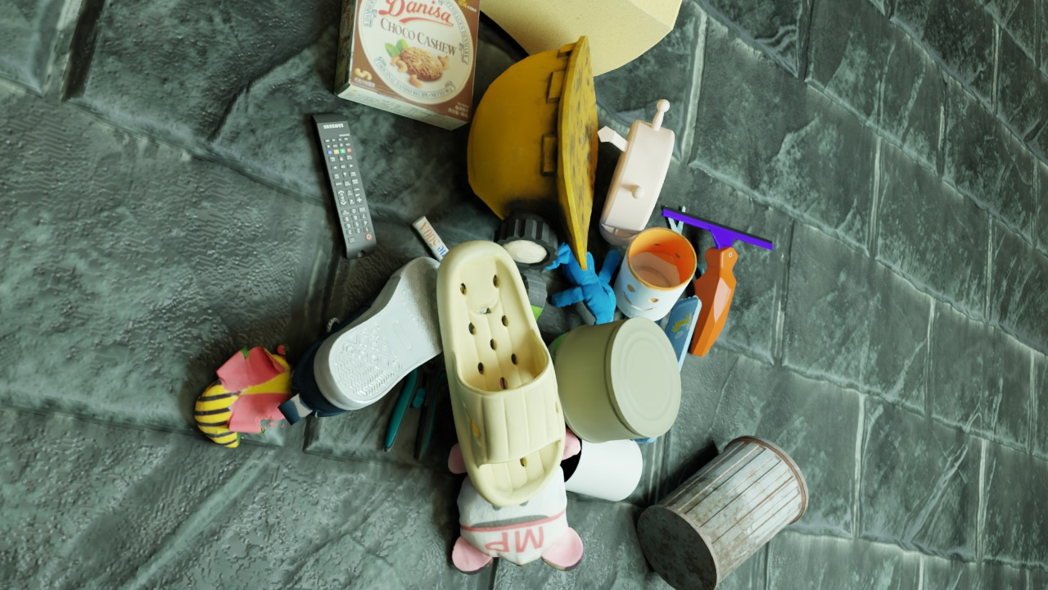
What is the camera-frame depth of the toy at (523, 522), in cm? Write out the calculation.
Edge pixels: (566, 431), (566, 570)
Real size parallel to the image plane ≈ 14.8 cm
Apparent size = 570 − 431 = 139 px
Focal length ≈ 750 px
Distance from the camera = focal length × real size / apparent size = 750 × 14.8 / 139 = 79.9 cm
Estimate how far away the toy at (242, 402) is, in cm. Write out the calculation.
Edge pixels: (236, 352), (236, 447)
Real size parallel to the image plane ≈ 8.4 cm
Apparent size = 447 − 352 = 95 px
Distance from the camera = focal length × real size / apparent size = 750 × 8.4 / 95 = 66.3 cm
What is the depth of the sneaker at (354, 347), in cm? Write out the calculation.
Edge pixels: (279, 406), (439, 264)
Real size parallel to the image plane ≈ 20.5 cm
Apparent size = √((439 − 279)² + (406 − 264)²) = 214 px
Distance from the camera = focal length × real size / apparent size = 750 × 20.5 / 214 = 71.8 cm
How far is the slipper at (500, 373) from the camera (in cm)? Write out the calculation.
Edge pixels: (471, 240), (523, 502)
Real size parallel to the image plane ≈ 25.3 cm
Apparent size = √((523 − 471)² + (502 − 240)²) = 267 px
Distance from the camera = focal length × real size / apparent size = 750 × 25.3 / 267 = 71.1 cm
